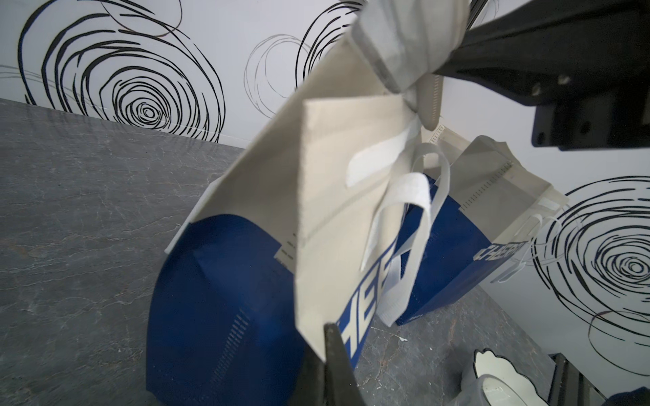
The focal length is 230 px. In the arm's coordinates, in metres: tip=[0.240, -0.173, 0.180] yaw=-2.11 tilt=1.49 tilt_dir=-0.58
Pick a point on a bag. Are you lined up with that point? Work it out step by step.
Bag: pixel (499, 205)
Where the gripper would land if lowered straight down: below the picture
Error right in the picture ≈ 0.226 m
Error up in the picture ≈ 0.191 m
Picture right, in the arm's axes = (cos(yaw), sin(yaw)) = (cos(-2.11), sin(-2.11)) = (-0.513, -0.858)
Picture up, in the arm's axes = (-sin(yaw), cos(yaw)) = (0.858, -0.513)
Move = error right * picture right + error up * picture up = 0.226 * (-0.513, -0.858) + 0.191 * (0.858, -0.513) = (0.048, -0.292) m
Goal = tip + move = (0.240, -0.173) + (0.048, -0.292) = (0.288, -0.465) m
Length of the move = sqrt(0.048^2 + (-0.292)^2) = 0.296 m
Lined up (within 0.02 m)? 0.296 >= 0.02, so no
